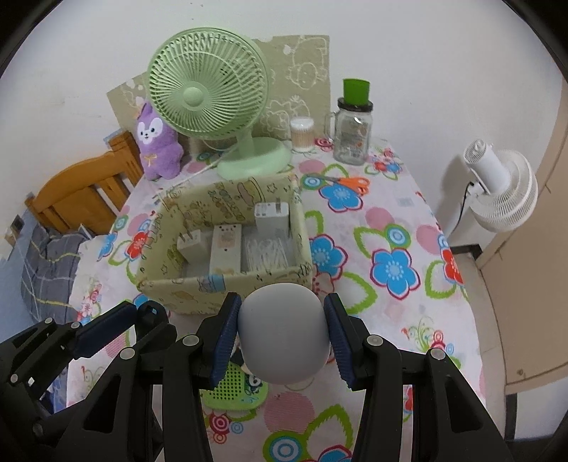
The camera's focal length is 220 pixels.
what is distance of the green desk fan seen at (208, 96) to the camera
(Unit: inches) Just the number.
9.9
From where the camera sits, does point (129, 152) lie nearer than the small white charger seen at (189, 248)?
Nope
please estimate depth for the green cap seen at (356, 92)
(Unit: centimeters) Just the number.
31.5
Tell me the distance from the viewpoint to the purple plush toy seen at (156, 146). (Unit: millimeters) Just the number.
425
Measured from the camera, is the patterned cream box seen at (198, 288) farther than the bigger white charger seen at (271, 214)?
Nope
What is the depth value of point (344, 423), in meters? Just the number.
0.180
